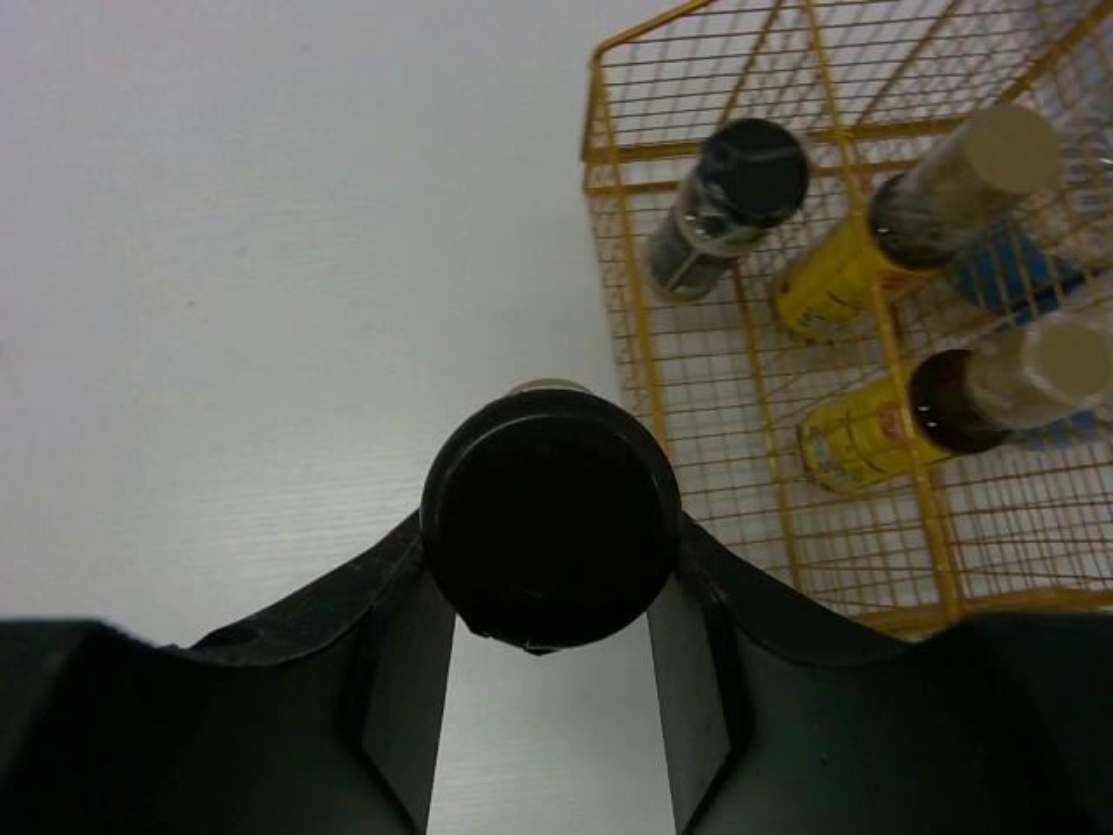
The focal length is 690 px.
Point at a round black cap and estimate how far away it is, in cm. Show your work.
Position in the image: (550, 500)
Edges: (435, 576), (667, 461)
Size in the image = √((667 − 435)² + (576 − 461)²) = 259 px
Physical size ≈ 4.3 cm
Depth = focal length × physical size / size in the image = 690 × 4.3 / 259 = 11.5 cm
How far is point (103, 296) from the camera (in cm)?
36.8
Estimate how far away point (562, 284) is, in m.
0.38
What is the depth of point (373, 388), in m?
0.36
